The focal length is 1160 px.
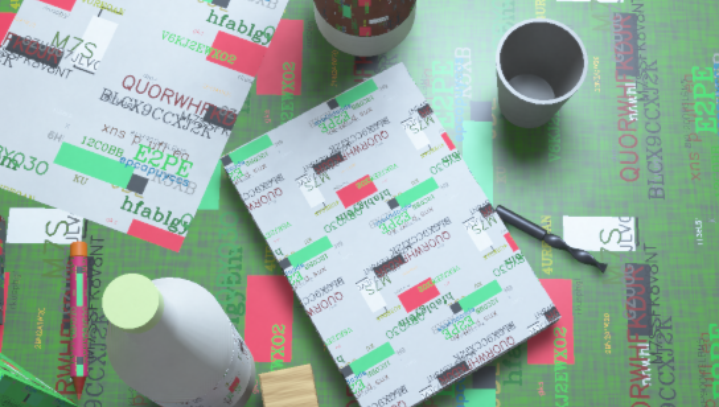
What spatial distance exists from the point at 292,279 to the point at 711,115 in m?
0.384

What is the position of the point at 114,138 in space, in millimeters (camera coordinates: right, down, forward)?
(-203, -54, 976)

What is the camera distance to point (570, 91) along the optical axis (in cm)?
89.2

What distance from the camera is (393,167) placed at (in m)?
0.939

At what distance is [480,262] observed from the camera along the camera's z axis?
916mm

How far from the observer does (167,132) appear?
976 mm

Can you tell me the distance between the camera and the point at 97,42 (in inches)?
39.34

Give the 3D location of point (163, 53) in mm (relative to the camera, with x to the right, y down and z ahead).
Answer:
(-166, -127, 996)

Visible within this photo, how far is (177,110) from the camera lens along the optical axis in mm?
982

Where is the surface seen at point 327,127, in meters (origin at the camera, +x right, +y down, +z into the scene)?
(-0.026, -0.062, 0.949)

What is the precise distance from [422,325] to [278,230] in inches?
5.40

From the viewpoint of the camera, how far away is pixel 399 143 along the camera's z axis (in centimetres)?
94.4

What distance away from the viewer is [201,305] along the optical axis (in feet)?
2.376

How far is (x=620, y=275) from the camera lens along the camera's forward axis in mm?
939
